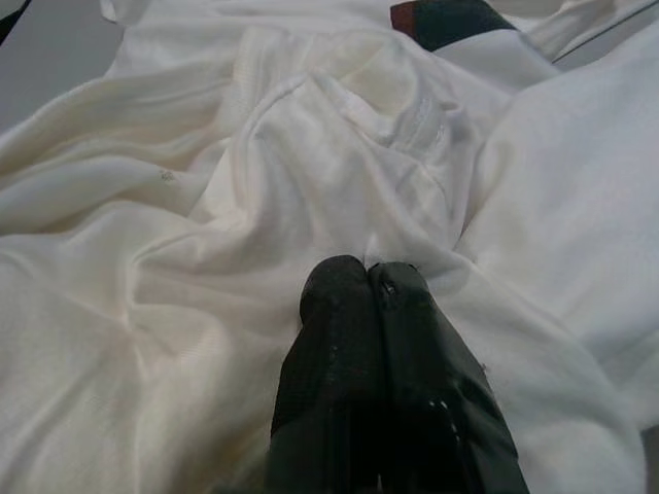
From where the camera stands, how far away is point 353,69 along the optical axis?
4.65 inches

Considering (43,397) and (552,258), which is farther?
(552,258)

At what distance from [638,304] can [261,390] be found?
8.0 centimetres

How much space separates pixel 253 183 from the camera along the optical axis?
101 mm

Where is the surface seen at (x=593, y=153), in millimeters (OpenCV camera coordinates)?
(67, -26, 106)

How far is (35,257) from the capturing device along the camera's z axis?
0.285 feet

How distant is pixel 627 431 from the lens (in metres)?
0.08

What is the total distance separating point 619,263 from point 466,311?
0.114 ft

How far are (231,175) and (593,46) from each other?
152 millimetres

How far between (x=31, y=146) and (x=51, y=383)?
57 millimetres

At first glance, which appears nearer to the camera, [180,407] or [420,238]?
[180,407]

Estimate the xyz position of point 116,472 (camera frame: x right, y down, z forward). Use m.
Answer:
(-0.034, 0.034, 0.066)

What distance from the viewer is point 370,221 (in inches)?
4.04

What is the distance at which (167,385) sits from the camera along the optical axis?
74 millimetres

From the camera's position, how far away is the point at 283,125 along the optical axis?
10.7 cm

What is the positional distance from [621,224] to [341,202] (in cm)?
6.6

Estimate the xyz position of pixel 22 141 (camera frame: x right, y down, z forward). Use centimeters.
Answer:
(-7.0, -2.5, 9.3)

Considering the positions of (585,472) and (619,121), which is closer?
(585,472)

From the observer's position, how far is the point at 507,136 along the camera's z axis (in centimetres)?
11.9

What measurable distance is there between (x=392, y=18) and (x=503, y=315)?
0.13 meters

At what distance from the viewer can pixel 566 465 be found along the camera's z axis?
7.9 centimetres
